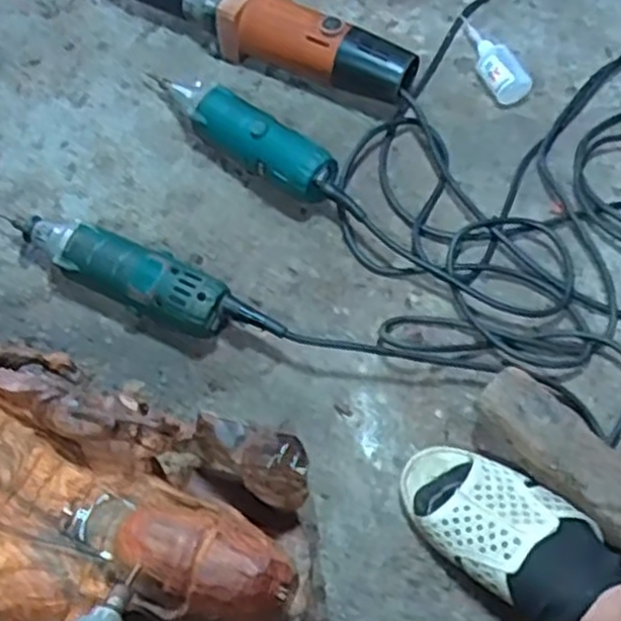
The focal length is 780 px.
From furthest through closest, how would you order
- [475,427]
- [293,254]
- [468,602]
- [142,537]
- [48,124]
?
[48,124]
[293,254]
[475,427]
[468,602]
[142,537]

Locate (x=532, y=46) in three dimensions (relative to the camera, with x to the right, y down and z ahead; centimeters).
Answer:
(23.6, -28.1, 82.8)

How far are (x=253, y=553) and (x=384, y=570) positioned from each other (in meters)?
0.196

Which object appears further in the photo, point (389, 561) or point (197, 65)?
point (197, 65)

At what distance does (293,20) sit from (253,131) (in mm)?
139

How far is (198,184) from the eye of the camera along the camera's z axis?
74.9 centimetres

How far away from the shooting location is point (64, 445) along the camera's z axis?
481mm

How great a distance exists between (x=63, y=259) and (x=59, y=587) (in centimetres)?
29.7

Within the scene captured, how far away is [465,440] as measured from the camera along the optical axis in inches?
25.25

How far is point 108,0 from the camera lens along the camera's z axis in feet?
2.834

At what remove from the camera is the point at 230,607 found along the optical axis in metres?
0.422

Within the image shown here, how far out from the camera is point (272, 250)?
2.336 ft

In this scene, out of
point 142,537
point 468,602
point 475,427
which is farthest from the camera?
point 475,427

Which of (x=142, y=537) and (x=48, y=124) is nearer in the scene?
(x=142, y=537)

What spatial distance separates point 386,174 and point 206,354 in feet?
0.823

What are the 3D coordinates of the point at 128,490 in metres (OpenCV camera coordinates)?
(-0.112, 0.111, 0.480)

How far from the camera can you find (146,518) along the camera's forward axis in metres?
0.445

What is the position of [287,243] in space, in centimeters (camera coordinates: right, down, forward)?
(-2.1, -6.2, 71.4)

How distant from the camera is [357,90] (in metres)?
0.764

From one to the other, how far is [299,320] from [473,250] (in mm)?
174

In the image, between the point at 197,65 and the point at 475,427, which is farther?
the point at 197,65

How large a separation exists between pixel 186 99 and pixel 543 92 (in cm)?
36.3

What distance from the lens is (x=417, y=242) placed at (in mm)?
716
